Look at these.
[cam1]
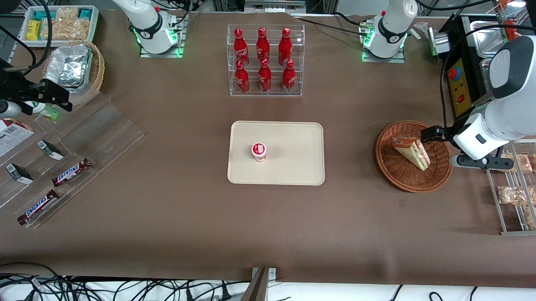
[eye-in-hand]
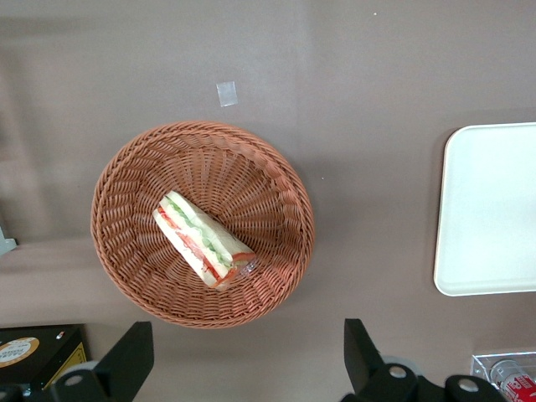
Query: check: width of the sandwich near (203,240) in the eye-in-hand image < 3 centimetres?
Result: No.
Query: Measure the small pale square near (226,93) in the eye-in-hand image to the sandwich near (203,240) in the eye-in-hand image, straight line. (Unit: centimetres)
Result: Roughly 20.2 centimetres.
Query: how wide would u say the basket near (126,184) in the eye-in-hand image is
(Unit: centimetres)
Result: Roughly 29.5 centimetres.
